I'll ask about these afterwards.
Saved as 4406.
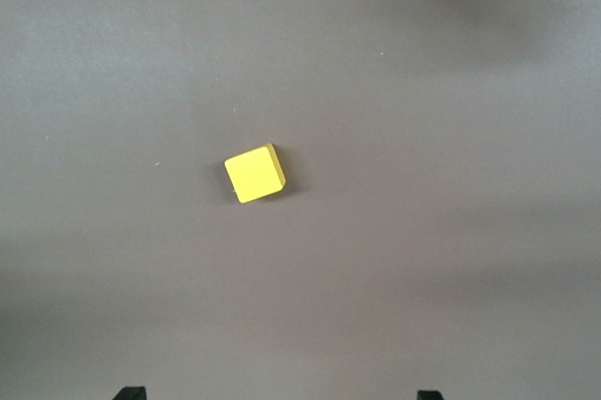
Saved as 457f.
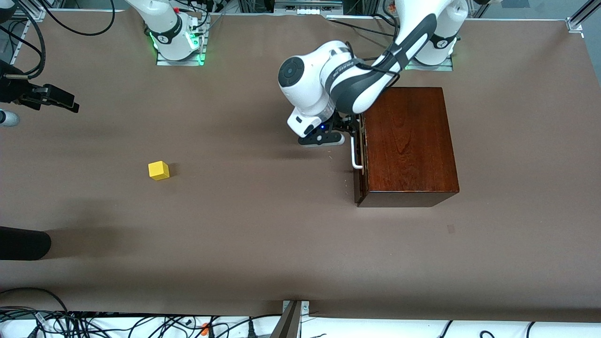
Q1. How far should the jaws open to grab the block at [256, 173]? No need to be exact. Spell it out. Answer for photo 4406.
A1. six centimetres

